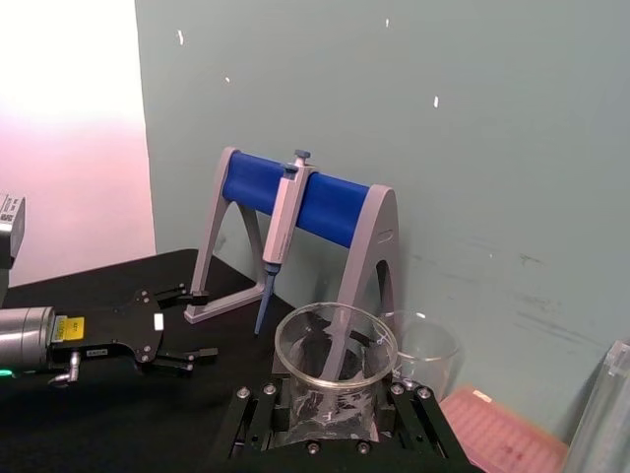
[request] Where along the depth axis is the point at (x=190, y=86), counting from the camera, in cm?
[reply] 81.2 cm
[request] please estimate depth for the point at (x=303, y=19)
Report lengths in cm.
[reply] 54.5 cm
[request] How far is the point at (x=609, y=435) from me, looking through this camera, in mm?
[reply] 363 mm
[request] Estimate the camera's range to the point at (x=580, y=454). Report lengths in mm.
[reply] 382 mm
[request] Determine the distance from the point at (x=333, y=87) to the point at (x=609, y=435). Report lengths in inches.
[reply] 19.5 in
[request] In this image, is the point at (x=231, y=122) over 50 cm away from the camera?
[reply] yes
